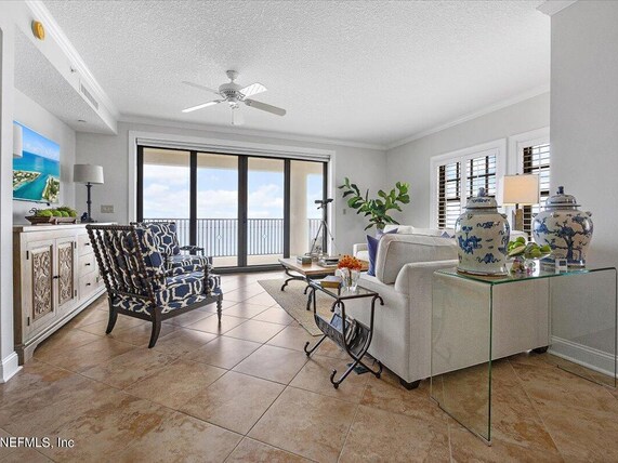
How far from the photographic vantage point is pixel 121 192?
4695 millimetres

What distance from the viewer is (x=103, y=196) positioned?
459 centimetres

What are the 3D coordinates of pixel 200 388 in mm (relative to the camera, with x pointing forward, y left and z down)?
(1807, 647, 937)

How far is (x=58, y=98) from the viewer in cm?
323

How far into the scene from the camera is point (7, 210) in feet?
6.26

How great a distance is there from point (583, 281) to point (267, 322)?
249cm

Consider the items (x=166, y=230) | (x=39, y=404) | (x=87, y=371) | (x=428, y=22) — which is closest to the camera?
(x=39, y=404)

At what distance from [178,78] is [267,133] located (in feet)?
7.47

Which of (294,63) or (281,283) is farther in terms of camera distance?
(281,283)

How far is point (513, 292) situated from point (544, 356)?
618 millimetres

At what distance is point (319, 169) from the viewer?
21.1 ft

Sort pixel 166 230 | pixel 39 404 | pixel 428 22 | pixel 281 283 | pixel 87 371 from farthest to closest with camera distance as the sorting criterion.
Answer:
pixel 281 283 → pixel 166 230 → pixel 428 22 → pixel 87 371 → pixel 39 404

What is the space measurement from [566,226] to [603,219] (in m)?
0.50

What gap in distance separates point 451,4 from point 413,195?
379 centimetres

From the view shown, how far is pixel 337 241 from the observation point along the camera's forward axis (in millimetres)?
6278

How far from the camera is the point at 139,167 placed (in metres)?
4.99

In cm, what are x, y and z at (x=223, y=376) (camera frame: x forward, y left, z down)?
(195, 55, 93)

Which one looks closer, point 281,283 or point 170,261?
point 170,261

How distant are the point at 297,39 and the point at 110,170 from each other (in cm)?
358

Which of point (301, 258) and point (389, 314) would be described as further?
point (301, 258)

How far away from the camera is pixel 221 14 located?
238cm

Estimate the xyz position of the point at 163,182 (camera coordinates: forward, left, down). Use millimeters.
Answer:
(5237, 2516, -852)

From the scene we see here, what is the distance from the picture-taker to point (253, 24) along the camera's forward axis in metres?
2.51
